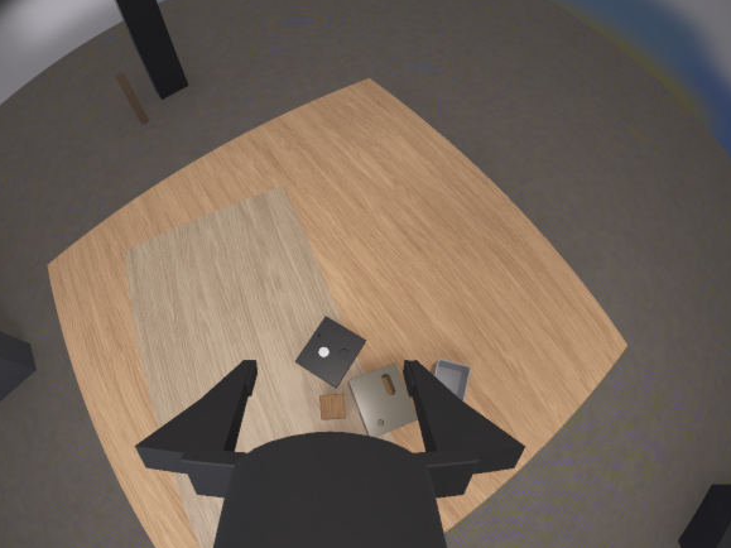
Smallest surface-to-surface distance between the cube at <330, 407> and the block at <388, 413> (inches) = 0.4
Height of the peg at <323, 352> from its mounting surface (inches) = 0.4
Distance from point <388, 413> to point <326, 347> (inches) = 4.6
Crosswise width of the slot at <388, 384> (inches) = 0.4
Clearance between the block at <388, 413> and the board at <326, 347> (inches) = 0.4
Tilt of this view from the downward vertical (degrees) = 25
